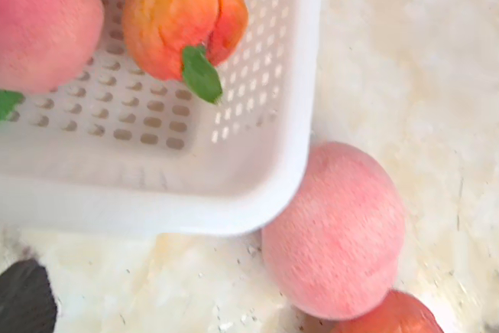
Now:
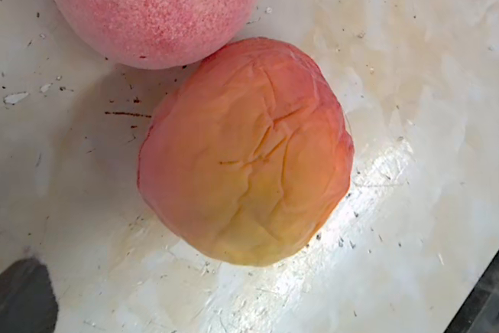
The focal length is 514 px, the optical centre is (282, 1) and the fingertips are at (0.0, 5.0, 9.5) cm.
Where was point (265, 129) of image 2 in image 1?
out of view
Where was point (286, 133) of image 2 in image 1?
out of view
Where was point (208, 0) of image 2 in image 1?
[375, 282]
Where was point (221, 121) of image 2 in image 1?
out of view
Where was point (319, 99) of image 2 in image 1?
out of view
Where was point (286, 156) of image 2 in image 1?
out of view
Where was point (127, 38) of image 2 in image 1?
[325, 306]
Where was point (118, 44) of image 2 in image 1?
[317, 308]
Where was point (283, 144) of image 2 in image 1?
out of view
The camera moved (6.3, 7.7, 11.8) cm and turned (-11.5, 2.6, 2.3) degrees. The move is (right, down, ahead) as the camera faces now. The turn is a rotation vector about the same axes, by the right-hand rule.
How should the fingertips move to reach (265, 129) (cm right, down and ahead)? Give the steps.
In image 1: out of view, so can't triangulate
Depth ≈ 15.9 cm
Right of the camera ≈ -0.5 cm
Down from the camera ≈ 3.7 cm
Offset = (right, down, depth) - fingertips = (-0.5, 3.7, 15.9) - (0.0, 5.0, 9.5) = (-0.5, -1.3, 6.4) cm
Between the fingers? no
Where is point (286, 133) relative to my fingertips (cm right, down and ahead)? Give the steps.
In image 1: out of view, so can't triangulate
Depth ≈ 15.8 cm
Right of the camera ≈ 0.1 cm
Down from the camera ≈ 3.8 cm
Offset = (right, down, depth) - fingertips = (0.1, 3.8, 15.8) - (0.0, 5.0, 9.5) = (0.1, -1.2, 6.3) cm
Between the fingers? no
